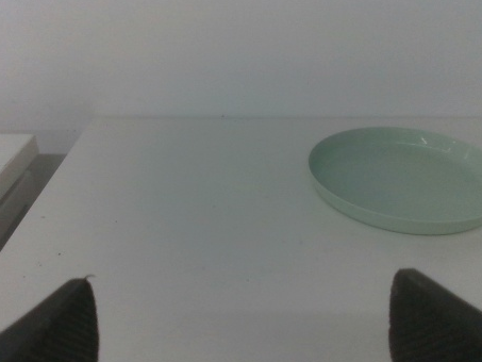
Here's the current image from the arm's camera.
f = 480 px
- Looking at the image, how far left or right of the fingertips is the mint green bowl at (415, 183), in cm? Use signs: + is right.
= +18.0
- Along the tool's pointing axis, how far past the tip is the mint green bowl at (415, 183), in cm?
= 34.1
